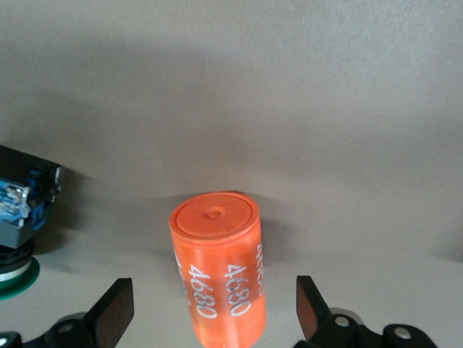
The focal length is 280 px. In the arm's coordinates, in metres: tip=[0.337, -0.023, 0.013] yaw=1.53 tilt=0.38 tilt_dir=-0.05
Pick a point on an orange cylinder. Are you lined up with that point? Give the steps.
Orange cylinder: pixel (217, 279)
Going straight down, the gripper lands at: (216, 283)
Gap right in the picture ≈ 0.003 m
Gap up in the picture ≈ 0.023 m
Picture right, in the arm's axes = (cos(yaw), sin(yaw)) = (cos(1.53), sin(1.53)) = (0.041, 0.999)
Picture up, in the arm's axes = (-sin(yaw), cos(yaw)) = (-0.999, 0.041)
Move = gap right × picture right + gap up × picture up = 0.003 × (0.041, 0.999) + 0.023 × (-0.999, 0.041) = (-0.023, 0.004) m
Goal = tip + move = (0.337, -0.023) + (-0.023, 0.004) = (0.314, -0.019) m
Distance to move = √((-0.023)² + 0.004²) = 0.023 m
Lined up (within 0.02 m)? 0.023 ≥ 0.02, so no
